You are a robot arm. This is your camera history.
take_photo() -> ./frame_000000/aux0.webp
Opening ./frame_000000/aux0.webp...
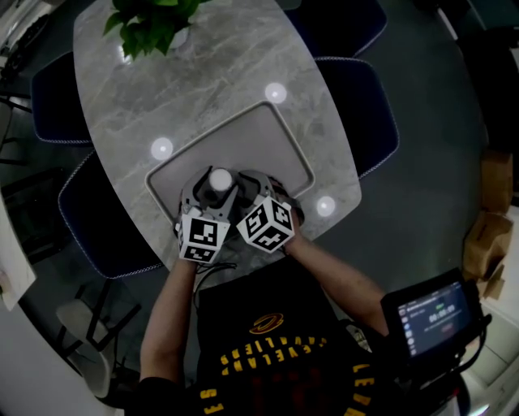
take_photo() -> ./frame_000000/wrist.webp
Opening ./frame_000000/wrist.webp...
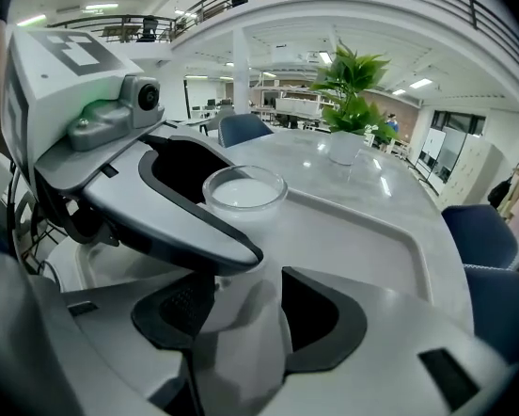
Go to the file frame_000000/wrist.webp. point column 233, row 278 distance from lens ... 12 centimeters
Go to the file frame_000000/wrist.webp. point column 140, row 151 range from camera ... 8 centimeters
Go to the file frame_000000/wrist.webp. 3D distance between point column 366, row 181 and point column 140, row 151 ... 45 centimeters
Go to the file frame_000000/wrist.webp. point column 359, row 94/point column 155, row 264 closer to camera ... point column 155, row 264
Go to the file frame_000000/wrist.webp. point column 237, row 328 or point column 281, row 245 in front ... point column 237, row 328
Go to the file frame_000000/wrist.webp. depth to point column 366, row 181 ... 33 centimeters
